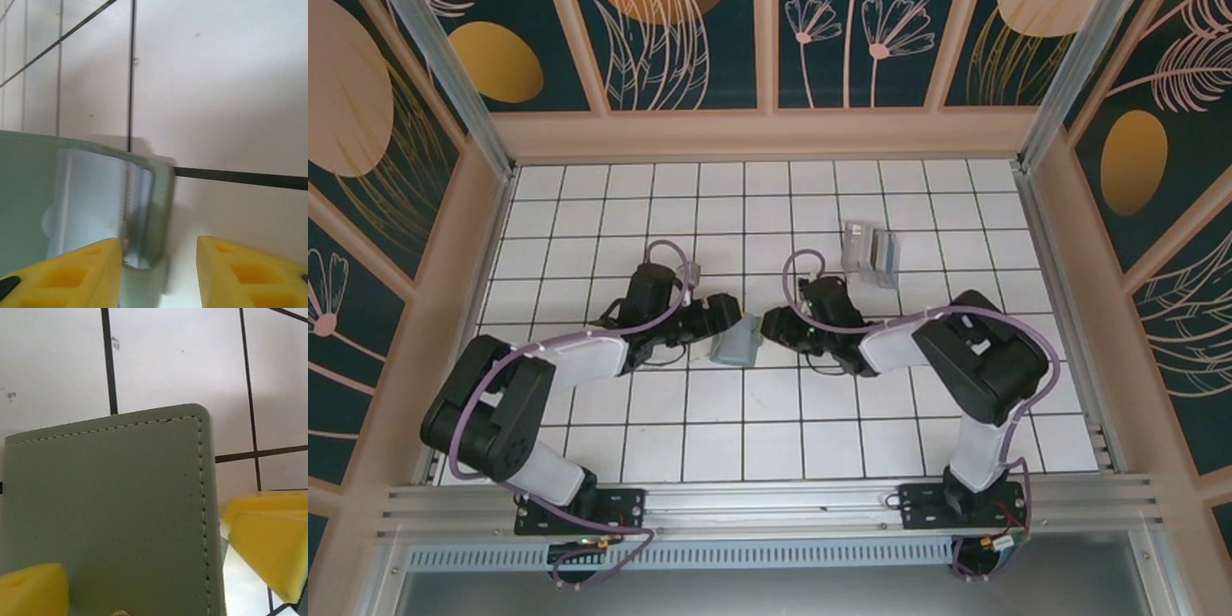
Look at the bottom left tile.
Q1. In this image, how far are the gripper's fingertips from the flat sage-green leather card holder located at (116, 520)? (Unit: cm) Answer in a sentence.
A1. Right now, the flat sage-green leather card holder located at (116, 520) is 2.7 cm from the gripper tips.

